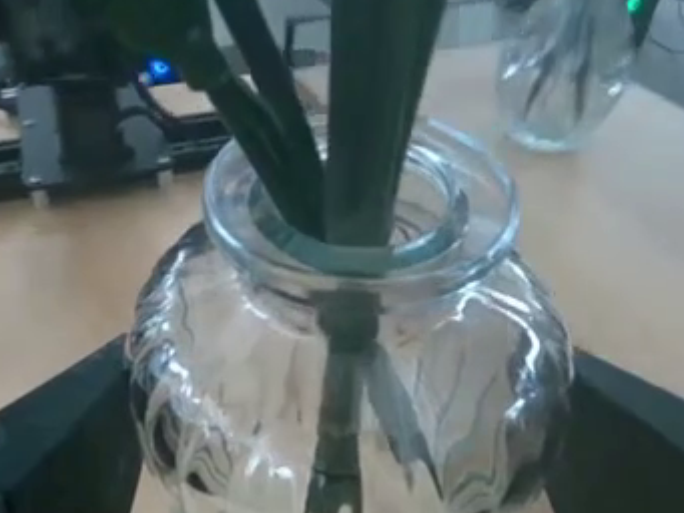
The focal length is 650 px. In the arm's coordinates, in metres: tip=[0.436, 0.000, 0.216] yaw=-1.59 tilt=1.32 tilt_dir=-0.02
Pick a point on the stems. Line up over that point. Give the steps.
Stems: pixel (372, 87)
Spot straight below the gripper: below the picture
Gap right in the picture ≈ 0.000 m
Gap up in the picture ≈ -0.017 m (as if seen from straight overhead; perspective puts the point's pixel above the landing spot)
Picture right, in the arm's axes = (cos(yaw), sin(yaw)) = (cos(-1.59), sin(-1.59)) = (-0.019, -1.000)
Picture up, in the arm's axes = (-sin(yaw), cos(yaw)) = (1.000, -0.019)
Move = gap right × picture right + gap up × picture up = 0.000 × (-0.019, -1.000) + (-0.017) × (1.000, -0.019) = (-0.017, 0.000) m
Target = tip + move = (0.436, 0.000) + (-0.017, 0.000) = (0.419, 0.000) m
Length of the move = √((-0.017)² + 0.000²) = 0.017 m
Lined up already (within 0.02 m)? 0.017 < 0.02, so yes
